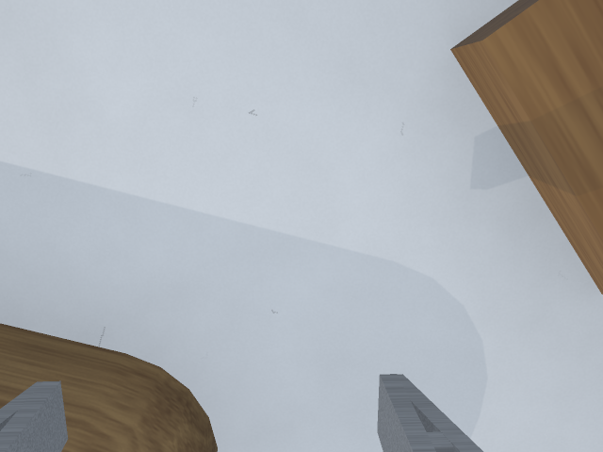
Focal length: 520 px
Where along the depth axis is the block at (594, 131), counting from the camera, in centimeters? Approximately 12.7 centimeters.
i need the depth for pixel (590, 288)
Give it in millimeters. Pixel (590, 288) sits about 163 millimeters away.
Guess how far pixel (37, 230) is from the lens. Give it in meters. I'd say 0.154 meters.
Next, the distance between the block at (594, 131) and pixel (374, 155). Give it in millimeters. I get 54 millimeters.
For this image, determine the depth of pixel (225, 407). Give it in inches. About 6.7 inches from the camera.
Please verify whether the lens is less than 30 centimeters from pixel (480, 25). yes
